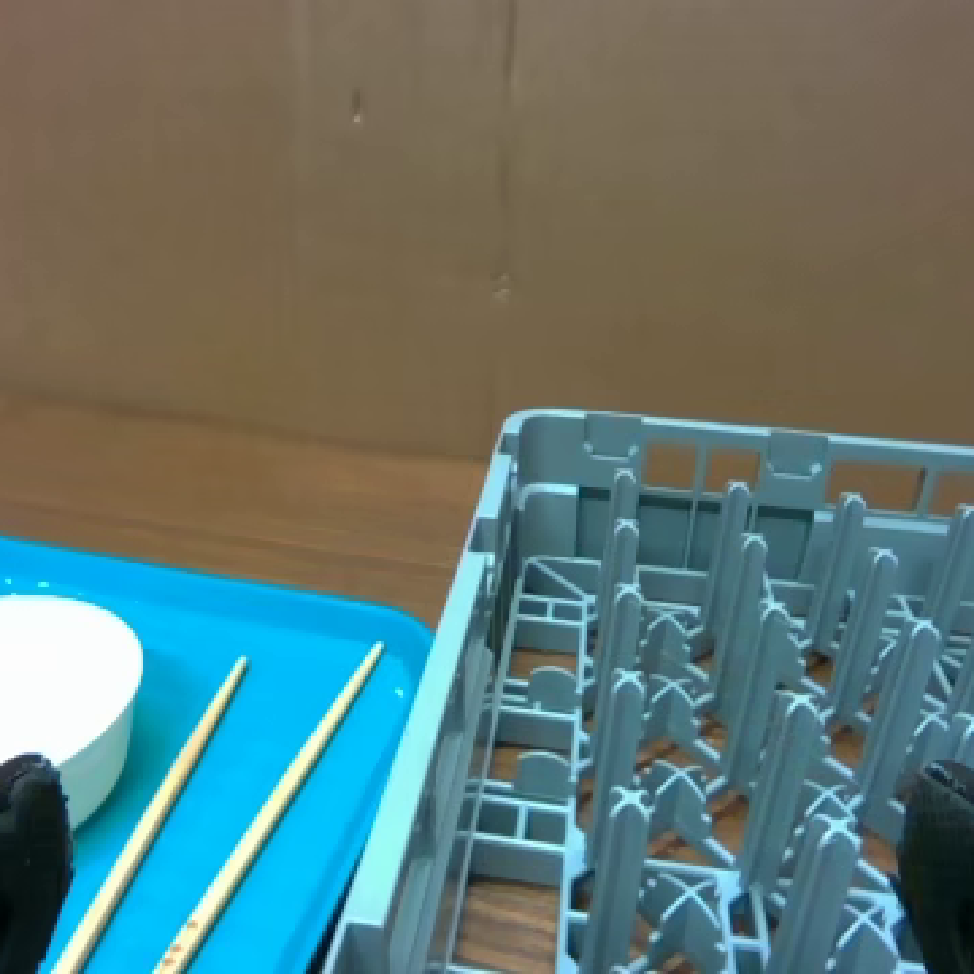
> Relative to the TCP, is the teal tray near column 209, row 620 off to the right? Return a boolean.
false
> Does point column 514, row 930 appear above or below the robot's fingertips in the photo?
below
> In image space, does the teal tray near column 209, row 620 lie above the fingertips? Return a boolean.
true
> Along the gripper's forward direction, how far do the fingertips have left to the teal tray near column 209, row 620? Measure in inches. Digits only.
12.1
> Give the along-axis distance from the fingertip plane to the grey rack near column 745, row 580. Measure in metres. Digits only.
0.251
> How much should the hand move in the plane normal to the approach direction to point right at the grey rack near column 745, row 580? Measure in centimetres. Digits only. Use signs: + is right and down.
[11.0, 12.1]
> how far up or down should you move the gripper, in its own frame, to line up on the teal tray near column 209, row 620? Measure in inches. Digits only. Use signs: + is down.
7.1
